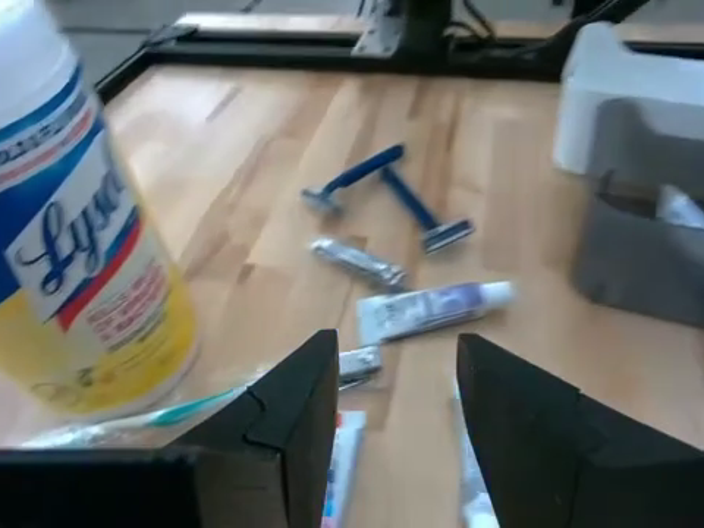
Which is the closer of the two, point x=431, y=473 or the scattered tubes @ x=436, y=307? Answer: point x=431, y=473
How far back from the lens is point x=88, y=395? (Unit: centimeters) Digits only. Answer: 25.7
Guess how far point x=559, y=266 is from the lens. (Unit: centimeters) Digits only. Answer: 34.3
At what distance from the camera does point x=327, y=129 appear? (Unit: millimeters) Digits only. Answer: 491
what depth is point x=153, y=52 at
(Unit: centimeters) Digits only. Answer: 61.7
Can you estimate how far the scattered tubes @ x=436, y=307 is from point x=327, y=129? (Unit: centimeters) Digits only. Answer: 26.2
